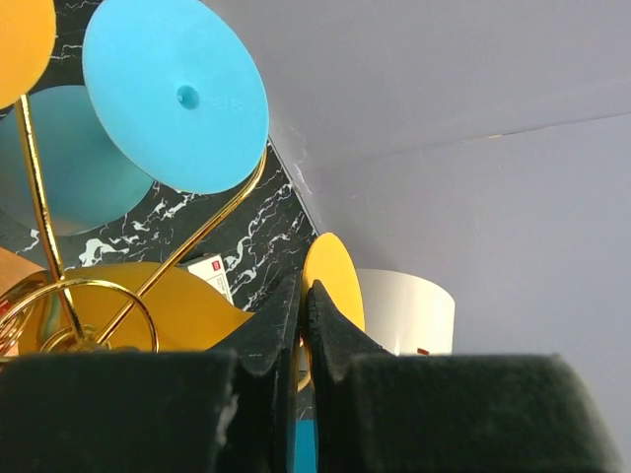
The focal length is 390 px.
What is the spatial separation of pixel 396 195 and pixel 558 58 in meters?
0.292

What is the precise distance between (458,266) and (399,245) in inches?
4.37

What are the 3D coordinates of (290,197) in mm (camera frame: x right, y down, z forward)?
(-33, -76, 706)

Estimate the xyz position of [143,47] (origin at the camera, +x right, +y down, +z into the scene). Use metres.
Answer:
(-0.057, -0.066, 0.131)

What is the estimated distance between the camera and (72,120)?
179 mm

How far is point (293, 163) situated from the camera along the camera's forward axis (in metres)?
0.707

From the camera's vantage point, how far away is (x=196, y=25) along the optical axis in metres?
0.148

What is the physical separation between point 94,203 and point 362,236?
59.4 cm

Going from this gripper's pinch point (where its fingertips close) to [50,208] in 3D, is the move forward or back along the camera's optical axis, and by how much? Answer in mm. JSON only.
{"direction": "forward", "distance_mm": 52}

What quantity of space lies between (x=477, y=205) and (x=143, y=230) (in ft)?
1.608

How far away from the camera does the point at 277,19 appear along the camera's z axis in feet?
1.846

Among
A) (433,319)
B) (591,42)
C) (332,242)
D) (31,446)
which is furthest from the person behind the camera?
(433,319)

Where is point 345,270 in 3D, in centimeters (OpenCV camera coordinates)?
(1.8, 1.5, 18.6)

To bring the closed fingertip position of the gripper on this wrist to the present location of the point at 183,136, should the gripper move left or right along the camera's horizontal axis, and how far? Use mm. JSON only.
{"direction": "left", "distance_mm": 44}

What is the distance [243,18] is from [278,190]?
10.80 inches

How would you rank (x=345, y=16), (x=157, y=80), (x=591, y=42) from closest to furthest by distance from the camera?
1. (x=157, y=80)
2. (x=591, y=42)
3. (x=345, y=16)

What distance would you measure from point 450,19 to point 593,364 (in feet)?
2.087

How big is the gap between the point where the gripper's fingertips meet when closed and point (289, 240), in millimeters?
548

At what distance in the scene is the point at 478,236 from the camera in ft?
2.096

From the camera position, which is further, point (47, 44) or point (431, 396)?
point (47, 44)

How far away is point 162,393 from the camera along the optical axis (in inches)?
1.25

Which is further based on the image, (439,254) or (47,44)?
(439,254)

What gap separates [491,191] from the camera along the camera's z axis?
1.906 feet

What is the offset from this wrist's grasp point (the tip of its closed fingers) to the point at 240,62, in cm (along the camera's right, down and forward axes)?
(-2.7, -9.4, 1.3)

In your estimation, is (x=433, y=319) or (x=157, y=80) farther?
(x=433, y=319)

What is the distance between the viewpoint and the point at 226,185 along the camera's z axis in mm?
151

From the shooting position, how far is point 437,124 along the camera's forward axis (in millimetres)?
557
